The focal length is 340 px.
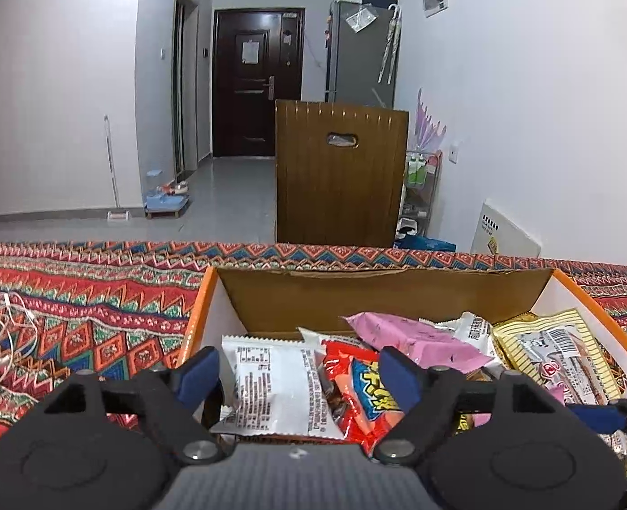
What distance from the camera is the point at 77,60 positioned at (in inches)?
69.02

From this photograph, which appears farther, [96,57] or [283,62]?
[283,62]

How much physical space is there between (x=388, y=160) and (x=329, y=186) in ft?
0.639

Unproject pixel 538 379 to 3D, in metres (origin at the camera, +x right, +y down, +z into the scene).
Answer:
(0.158, 0.084, 0.182)

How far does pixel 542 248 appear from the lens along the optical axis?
92.7 cm

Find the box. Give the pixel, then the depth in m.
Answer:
[392, 292], 0.261 m

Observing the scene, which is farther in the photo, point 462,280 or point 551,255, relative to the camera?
point 551,255

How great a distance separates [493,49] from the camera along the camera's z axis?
1092mm

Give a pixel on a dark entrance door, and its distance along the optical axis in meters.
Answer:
(257,80), 3.950 meters

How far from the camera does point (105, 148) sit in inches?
83.59

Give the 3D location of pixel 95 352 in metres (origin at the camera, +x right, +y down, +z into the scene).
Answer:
(-0.183, 0.081, 0.230)

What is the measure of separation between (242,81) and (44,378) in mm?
4500

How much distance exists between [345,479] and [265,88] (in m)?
4.588

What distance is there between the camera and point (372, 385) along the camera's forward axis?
0.558 ft

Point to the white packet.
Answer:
(278, 393)

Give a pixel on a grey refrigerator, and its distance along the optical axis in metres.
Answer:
(363, 51), 2.354 metres

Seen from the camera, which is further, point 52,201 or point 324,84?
point 324,84

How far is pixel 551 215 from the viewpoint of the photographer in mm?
880

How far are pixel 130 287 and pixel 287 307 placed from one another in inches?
7.30

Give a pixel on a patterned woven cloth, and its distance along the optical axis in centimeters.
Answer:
(78, 302), 28.4 centimeters

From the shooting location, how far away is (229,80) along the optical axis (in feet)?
12.818

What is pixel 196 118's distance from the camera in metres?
3.647
